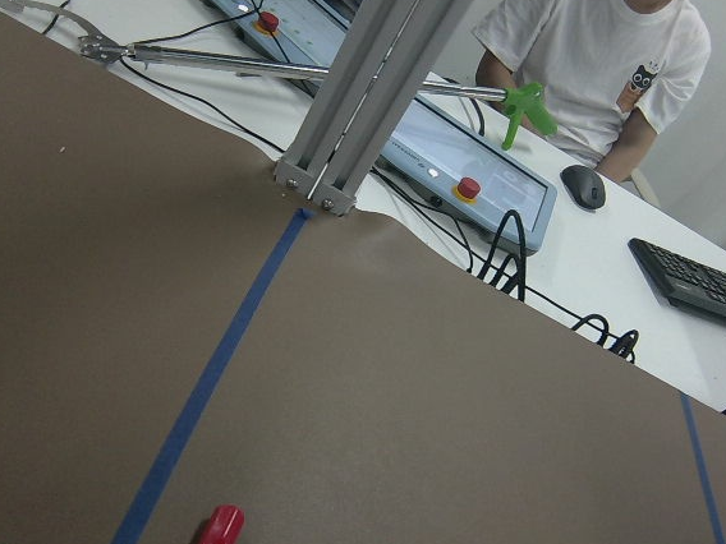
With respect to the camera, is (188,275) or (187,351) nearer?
(187,351)

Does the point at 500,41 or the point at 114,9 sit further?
the point at 500,41

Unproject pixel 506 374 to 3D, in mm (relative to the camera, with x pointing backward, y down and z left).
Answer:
(-464, 81, -113)

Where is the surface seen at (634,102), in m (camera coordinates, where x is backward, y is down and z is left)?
(-1.489, -0.430, -0.689)

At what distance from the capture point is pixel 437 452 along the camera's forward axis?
1.252 ft

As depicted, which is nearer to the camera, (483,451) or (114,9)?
(483,451)

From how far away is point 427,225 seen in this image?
2.499 feet

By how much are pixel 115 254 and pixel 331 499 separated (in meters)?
0.20

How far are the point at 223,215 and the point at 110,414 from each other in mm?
178

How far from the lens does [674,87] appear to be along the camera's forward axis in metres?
1.45

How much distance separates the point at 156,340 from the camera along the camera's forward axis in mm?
343

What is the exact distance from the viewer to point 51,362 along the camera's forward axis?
0.31m

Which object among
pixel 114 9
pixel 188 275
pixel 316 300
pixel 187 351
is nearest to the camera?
pixel 187 351

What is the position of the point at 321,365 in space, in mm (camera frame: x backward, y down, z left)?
(-385, 61, 27)

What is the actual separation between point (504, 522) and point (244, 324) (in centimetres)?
20.4

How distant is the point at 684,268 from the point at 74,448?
3.233 ft

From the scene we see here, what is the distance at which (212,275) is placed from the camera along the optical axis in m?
0.39

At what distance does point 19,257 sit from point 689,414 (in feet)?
1.83

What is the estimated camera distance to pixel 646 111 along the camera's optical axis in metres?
1.48

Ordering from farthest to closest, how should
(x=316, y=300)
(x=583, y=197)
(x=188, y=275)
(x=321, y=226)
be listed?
(x=583, y=197)
(x=321, y=226)
(x=316, y=300)
(x=188, y=275)

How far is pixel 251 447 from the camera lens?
0.33 meters

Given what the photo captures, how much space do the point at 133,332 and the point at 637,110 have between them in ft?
4.89

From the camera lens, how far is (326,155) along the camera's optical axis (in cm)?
46.2
